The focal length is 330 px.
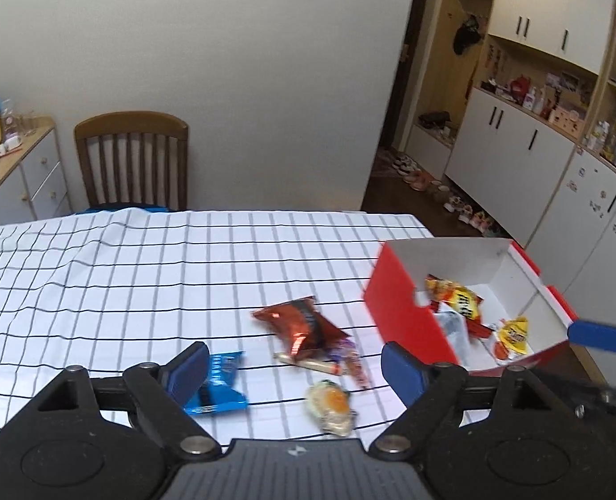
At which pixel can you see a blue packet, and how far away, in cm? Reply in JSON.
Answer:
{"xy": [219, 386], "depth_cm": 30.3}

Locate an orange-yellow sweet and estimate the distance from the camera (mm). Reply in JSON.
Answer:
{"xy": [330, 407], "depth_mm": 312}

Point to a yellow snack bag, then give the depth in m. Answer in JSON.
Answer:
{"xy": [454, 297], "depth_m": 0.431}

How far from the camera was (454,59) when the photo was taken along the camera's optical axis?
98.59 inches

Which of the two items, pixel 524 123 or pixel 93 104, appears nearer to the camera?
pixel 93 104

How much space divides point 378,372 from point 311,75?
1050 millimetres

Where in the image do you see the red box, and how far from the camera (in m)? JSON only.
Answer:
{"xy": [406, 312], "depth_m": 0.377}

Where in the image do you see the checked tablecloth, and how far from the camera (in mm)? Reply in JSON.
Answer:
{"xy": [121, 281], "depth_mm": 429}

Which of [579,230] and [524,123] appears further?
[524,123]

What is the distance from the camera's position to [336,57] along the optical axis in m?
1.063

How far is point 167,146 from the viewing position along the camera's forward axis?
3.305 feet

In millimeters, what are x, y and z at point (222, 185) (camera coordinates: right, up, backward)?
(-335, 256, -1265)

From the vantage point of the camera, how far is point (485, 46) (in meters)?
1.881

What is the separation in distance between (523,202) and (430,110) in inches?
56.84

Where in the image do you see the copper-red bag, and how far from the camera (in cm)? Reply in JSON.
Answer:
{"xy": [301, 326], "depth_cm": 36.5}

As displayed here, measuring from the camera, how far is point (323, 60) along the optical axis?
3.476 ft

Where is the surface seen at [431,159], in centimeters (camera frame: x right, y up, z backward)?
(108.3, 80.5, -270.4)

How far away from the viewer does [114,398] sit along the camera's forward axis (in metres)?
0.079

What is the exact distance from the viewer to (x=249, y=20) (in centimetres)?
89.7

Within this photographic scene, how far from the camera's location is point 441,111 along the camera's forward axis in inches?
110.27

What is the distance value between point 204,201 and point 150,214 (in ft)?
2.452

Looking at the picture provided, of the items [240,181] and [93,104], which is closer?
[93,104]

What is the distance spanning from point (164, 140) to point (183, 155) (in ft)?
0.326
